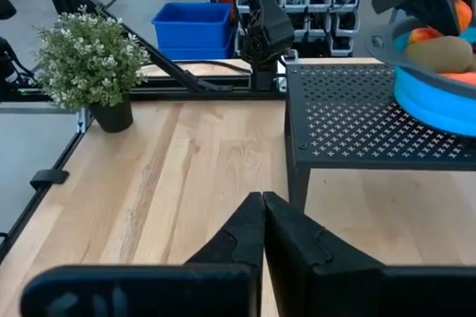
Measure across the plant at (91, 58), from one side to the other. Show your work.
Real size ≈ 14.1 cm
Opposite edges: (89, 13), (93, 102)
Apparent size = √((93 - 89)² + (102 - 13)²) = 89 px
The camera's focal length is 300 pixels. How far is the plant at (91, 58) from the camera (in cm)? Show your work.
Distance = focal length × real size / apparent size = 300 × 14.1 / 89 = 47.5 cm
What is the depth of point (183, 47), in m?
2.26
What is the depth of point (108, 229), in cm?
43.4
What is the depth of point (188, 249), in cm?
40.5
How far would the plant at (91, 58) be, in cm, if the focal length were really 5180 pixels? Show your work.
Distance = focal length × real size / apparent size = 5180 × 14.1 / 89 = 820.7 cm
